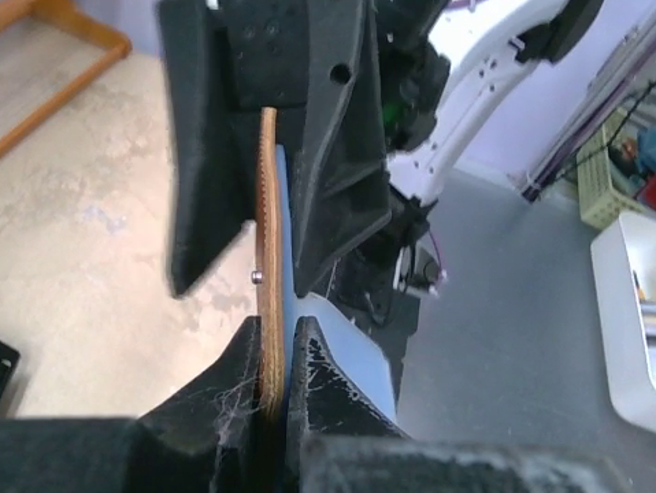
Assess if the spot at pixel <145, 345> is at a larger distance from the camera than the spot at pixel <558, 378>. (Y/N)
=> N.
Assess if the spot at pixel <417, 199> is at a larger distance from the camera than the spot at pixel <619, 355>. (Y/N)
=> N.
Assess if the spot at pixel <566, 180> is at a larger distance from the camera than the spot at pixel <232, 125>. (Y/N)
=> Y.
